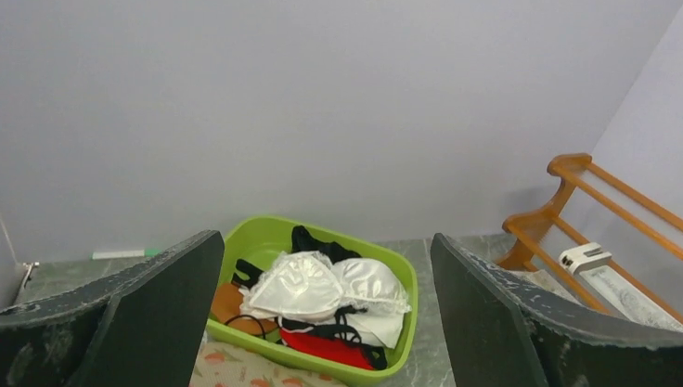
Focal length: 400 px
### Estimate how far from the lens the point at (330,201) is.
32.6 inches

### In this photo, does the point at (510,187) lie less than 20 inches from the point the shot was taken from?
No

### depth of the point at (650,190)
32.8 inches

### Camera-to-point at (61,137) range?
24.0 inches

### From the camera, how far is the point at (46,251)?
28.1 inches

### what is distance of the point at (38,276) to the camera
27.1 inches

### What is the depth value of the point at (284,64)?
25.1 inches

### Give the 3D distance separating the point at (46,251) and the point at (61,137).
9.3 inches

